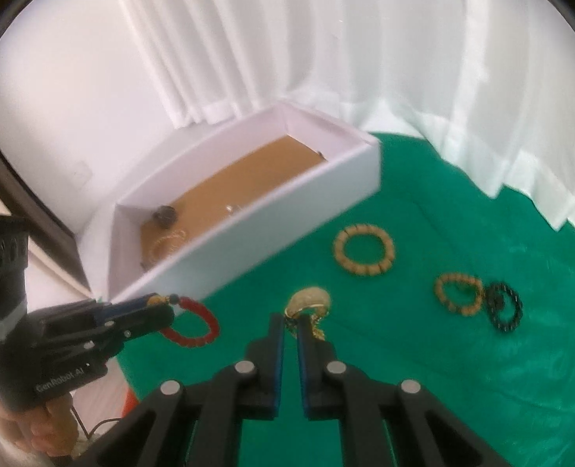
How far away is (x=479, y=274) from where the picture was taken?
260 millimetres

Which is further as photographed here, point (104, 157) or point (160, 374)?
point (104, 157)

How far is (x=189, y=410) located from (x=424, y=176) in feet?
1.576

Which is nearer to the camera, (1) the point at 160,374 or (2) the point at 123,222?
(1) the point at 160,374

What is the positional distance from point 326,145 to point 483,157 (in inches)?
12.33

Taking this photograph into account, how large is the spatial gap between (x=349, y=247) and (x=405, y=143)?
1.011 feet

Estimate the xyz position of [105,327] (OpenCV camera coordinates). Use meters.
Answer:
(-0.110, 0.053, 0.105)

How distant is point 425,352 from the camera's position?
0.226m

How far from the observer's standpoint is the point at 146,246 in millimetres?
474

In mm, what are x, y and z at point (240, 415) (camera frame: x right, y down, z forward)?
(-15, 57, 59)

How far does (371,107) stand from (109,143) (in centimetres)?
94.6

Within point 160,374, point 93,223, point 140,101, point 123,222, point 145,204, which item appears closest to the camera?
point 160,374

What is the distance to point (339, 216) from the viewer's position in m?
0.386

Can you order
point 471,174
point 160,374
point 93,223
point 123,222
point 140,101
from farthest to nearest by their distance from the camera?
point 140,101
point 93,223
point 123,222
point 471,174
point 160,374

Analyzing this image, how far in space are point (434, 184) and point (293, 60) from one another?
42.9 cm

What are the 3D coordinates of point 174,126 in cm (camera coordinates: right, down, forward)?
(-52.0, -50.5, 94.6)

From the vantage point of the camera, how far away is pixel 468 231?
30.5 centimetres

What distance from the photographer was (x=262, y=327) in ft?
0.991

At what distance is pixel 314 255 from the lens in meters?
0.353

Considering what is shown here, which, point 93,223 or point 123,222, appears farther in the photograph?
point 93,223

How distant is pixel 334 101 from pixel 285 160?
19.5cm

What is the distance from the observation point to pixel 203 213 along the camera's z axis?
0.479 metres

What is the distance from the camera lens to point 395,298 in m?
0.280
